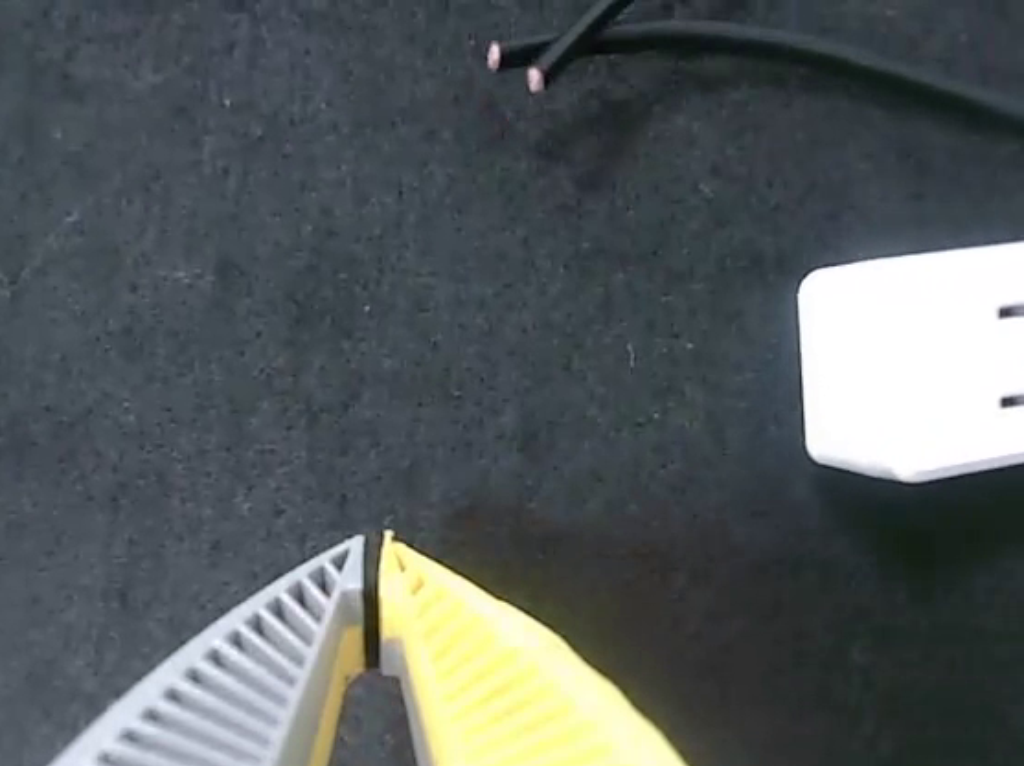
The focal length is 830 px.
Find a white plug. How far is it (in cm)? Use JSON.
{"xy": [910, 340], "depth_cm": 11.3}
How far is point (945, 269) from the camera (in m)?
0.113
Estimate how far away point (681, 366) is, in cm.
14.0
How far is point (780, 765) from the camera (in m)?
0.130
